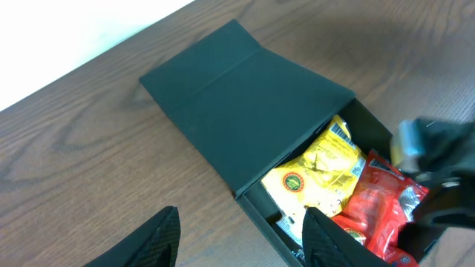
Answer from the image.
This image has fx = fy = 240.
[INFO] the lid L/R of the gripper: right
[INFO] hand lateral shift for the packet located at column 314, row 181: 9.5 cm right
[INFO] forward distance from the gripper tips along the approach axis to the lid: 25.3 cm
[INFO] axial distance tip to the packet located at column 314, row 181: 17.6 cm
